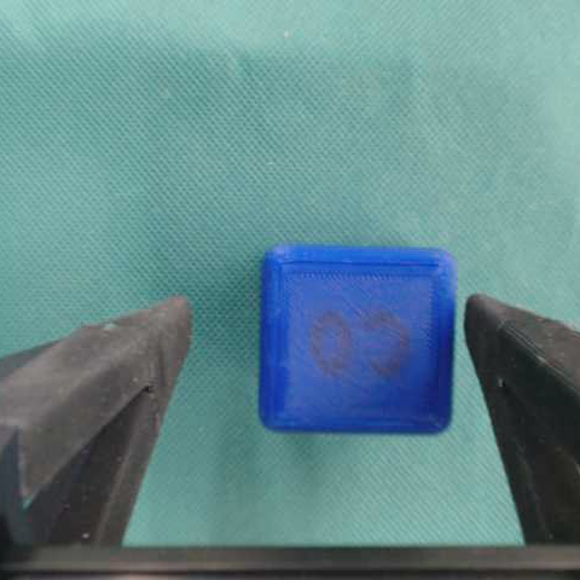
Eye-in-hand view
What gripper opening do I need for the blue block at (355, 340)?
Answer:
3.9 cm
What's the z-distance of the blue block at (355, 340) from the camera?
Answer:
15.3 cm
